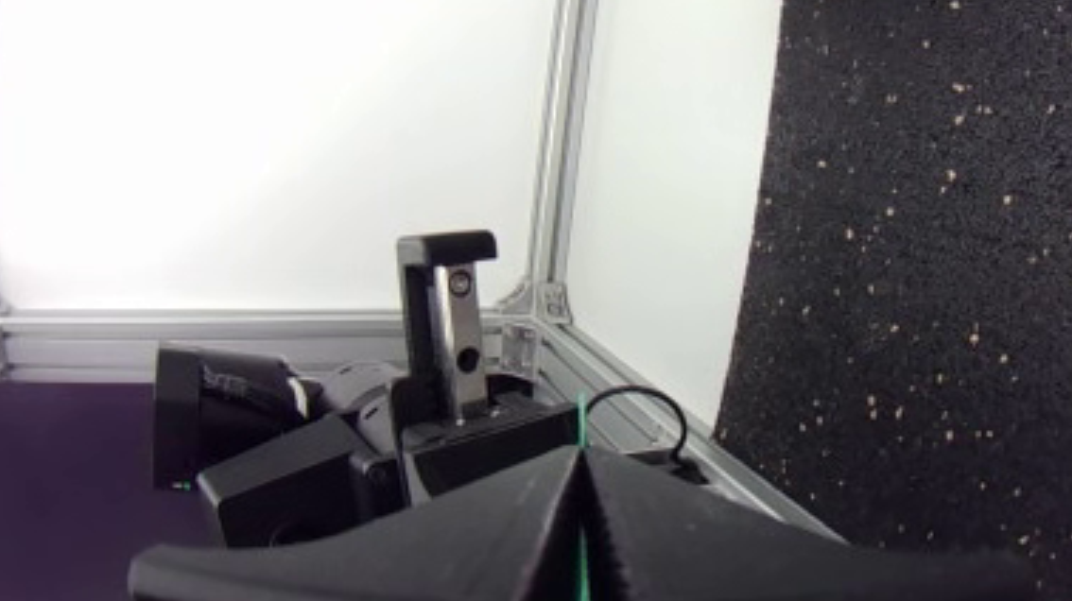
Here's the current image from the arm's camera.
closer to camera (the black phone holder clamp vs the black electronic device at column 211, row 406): the black phone holder clamp
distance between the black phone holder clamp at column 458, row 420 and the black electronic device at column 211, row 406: 105 mm
